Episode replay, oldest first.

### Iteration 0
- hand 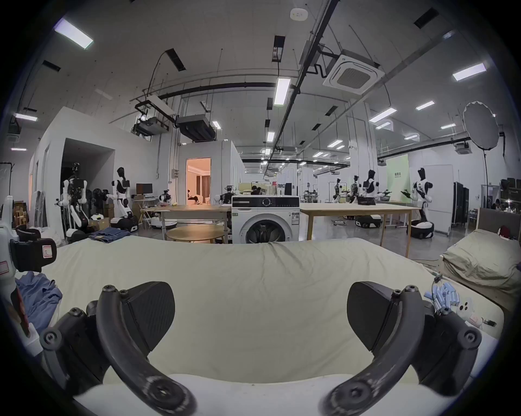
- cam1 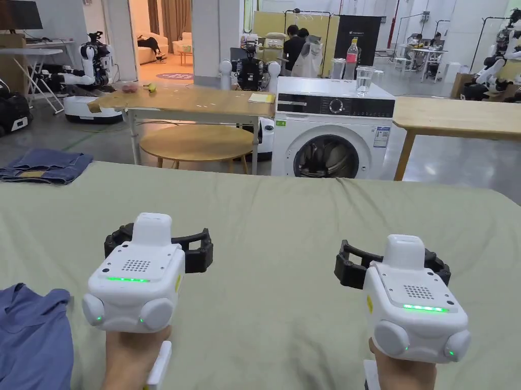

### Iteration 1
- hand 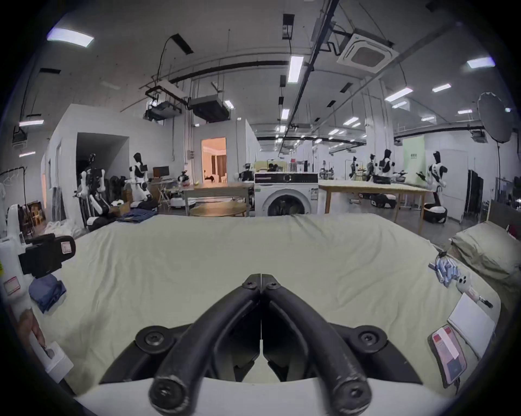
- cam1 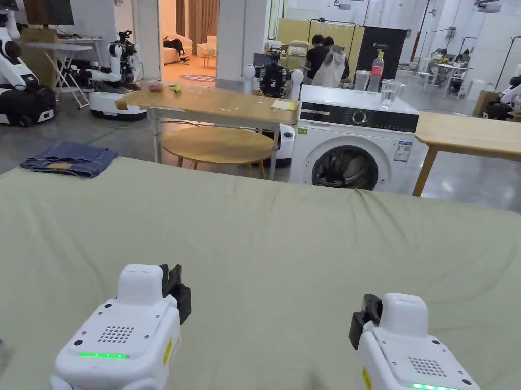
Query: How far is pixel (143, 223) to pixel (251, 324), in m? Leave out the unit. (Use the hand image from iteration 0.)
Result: 4.88
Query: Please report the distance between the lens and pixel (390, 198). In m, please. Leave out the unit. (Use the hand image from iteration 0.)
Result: 3.55
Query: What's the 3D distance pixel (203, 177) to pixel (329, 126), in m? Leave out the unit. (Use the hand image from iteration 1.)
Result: 7.00
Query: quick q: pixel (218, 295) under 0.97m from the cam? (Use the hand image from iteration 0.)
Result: Yes
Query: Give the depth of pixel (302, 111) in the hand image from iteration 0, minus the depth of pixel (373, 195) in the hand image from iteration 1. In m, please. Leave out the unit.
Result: 3.29
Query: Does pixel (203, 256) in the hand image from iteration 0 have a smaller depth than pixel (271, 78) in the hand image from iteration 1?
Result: Yes
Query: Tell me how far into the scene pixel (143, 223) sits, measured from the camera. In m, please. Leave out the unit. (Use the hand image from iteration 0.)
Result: 3.73
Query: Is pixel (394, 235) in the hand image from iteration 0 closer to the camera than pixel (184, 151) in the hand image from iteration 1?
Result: Yes
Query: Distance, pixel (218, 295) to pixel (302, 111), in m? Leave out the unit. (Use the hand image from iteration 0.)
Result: 8.64
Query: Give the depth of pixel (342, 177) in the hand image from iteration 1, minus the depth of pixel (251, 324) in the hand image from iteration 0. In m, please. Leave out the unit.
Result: 6.58
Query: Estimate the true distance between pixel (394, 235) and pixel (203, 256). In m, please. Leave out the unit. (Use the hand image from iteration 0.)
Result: 3.90
